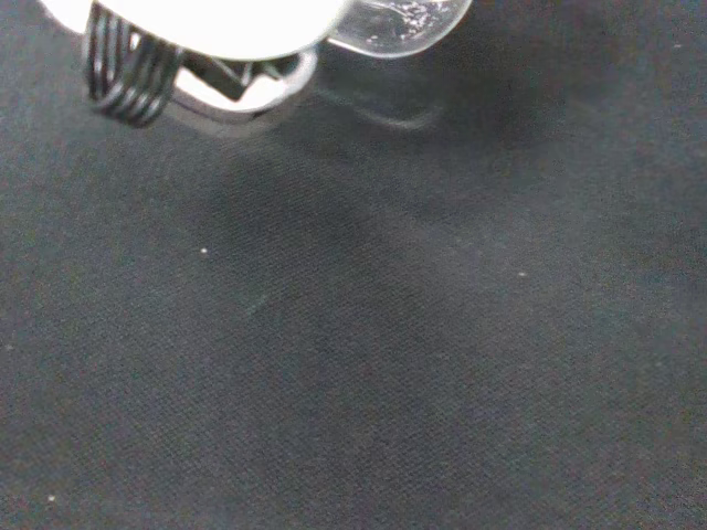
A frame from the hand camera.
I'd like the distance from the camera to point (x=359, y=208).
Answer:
138 millimetres
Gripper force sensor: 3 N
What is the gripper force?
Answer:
3 N
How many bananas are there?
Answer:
None
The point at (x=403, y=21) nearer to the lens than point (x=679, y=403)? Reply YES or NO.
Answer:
NO
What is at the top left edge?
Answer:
Black coiled, ribbed part
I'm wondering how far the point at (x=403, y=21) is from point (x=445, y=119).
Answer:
26 millimetres
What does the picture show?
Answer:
A mostly bare dark fabric surface with a few light specks, and a bright white object, a black ribbed part and a clear rounded piece at the top.
